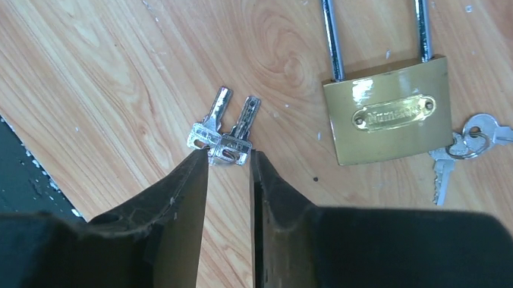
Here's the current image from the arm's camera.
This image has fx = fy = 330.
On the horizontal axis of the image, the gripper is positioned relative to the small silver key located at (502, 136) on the left.
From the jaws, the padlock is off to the right as seen in the photo.
